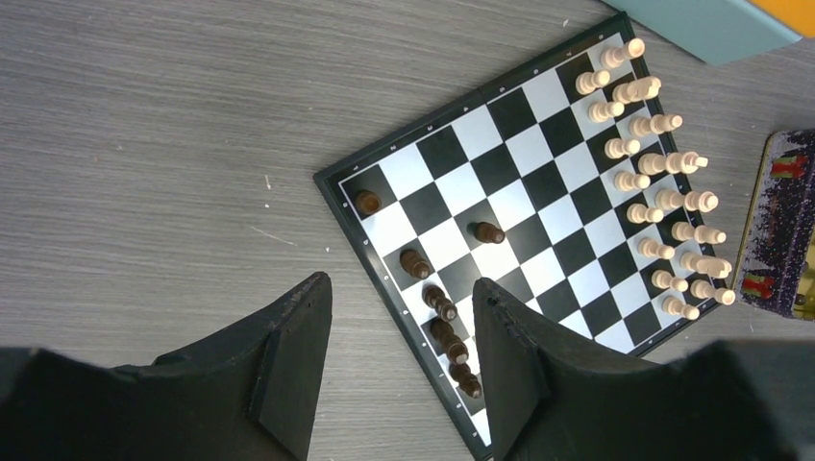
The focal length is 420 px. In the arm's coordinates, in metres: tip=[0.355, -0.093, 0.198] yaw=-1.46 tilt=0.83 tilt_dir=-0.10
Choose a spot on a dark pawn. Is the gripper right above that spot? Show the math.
Dark pawn: pixel (433, 297)
Going straight down, the gripper lands at: (355, 242)
Gap right in the picture ~ 0.056 m
Gap up in the picture ~ -0.041 m
Picture right, in the arm's axes = (cos(yaw), sin(yaw)) = (cos(-1.46), sin(-1.46)) = (0.111, -0.994)
Picture up, in the arm's axes = (-sin(yaw), cos(yaw)) = (0.994, 0.111)
Move = gap right * picture right + gap up * picture up = 0.056 * (0.111, -0.994) + (-0.041) * (0.994, 0.111) = (-0.035, -0.060) m
Goal = tip + move = (0.355, -0.093) + (-0.035, -0.060) = (0.320, -0.153) m
Distance to move = sqrt((-0.035)**2 + (-0.060)**2) = 0.069 m
Lined up (within 0.02 m)? 0.069 >= 0.02, so no
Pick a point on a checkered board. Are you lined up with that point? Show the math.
Checkered board: pixel (499, 162)
Going straight down, the gripper lands at: (355, 242)
Gap right in the picture ~ 0.112 m
Gap up in the picture ~ 0.060 m
Picture right, in the arm's axes = (cos(yaw), sin(yaw)) = (cos(-1.46), sin(-1.46)) = (0.111, -0.994)
Picture up, in the arm's axes = (-sin(yaw), cos(yaw)) = (0.994, 0.111)
Move = gap right * picture right + gap up * picture up = 0.112 * (0.111, -0.994) + 0.060 * (0.994, 0.111) = (0.072, -0.105) m
Goal = tip + move = (0.355, -0.093) + (0.072, -0.105) = (0.427, -0.198) m
Distance to move = sqrt(0.072**2 + (-0.105)**2) = 0.127 m
Lined up (within 0.02 m)? 0.127 >= 0.02, so no
